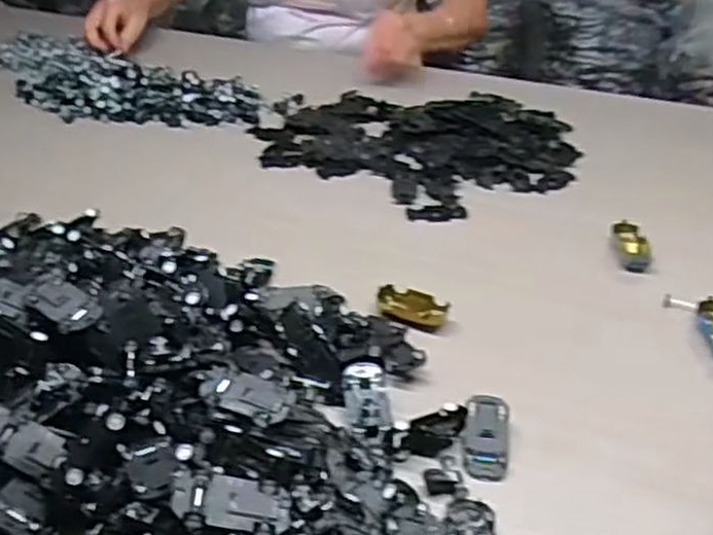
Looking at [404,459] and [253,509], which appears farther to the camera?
[404,459]

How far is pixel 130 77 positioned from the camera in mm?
1041

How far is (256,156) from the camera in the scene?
0.93 meters

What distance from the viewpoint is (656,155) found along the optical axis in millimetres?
939

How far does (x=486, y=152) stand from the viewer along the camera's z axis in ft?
3.02

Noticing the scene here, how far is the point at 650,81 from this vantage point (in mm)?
2171

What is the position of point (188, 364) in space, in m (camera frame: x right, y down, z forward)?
(-0.114, 0.066, 0.526)

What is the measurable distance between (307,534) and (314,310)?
0.23 metres

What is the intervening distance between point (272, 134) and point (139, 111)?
0.606 ft

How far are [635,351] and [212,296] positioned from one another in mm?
347

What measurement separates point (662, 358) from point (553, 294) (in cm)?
10.9

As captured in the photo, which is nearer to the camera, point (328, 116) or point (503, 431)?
point (503, 431)

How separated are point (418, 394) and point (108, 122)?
621 millimetres

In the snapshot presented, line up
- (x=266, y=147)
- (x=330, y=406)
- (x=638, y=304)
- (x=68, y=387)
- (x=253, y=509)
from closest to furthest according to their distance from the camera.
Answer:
(x=253, y=509) → (x=68, y=387) → (x=330, y=406) → (x=638, y=304) → (x=266, y=147)

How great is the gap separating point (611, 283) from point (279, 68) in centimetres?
65.7

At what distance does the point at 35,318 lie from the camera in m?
0.53

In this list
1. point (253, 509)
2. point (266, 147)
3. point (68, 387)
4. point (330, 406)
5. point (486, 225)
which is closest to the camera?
point (253, 509)

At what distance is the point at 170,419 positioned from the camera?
511mm

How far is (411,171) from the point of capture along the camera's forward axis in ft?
2.90

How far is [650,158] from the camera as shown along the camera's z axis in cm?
92.9

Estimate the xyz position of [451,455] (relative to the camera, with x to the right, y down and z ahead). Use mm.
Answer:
(64, 128, 529)

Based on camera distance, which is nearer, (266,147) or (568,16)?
(266,147)

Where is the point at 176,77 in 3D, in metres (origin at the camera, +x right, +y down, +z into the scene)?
(-0.244, -0.257, 1.046)
